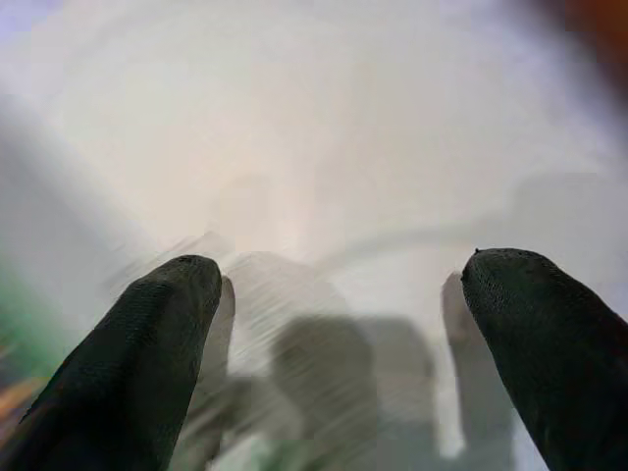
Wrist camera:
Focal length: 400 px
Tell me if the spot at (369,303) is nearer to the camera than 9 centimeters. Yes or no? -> No.
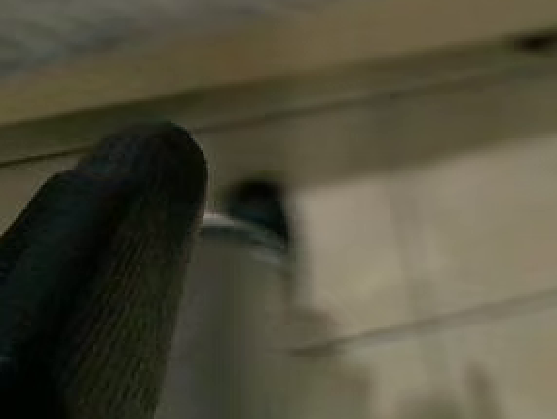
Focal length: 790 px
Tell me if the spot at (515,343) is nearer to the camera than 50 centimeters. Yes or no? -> No.
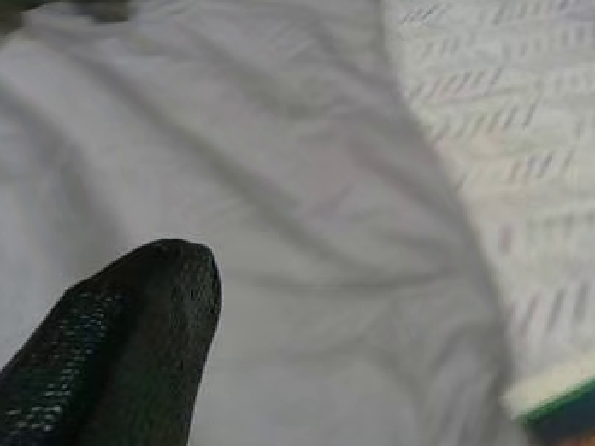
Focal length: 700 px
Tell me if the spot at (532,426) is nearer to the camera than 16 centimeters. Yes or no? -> No.
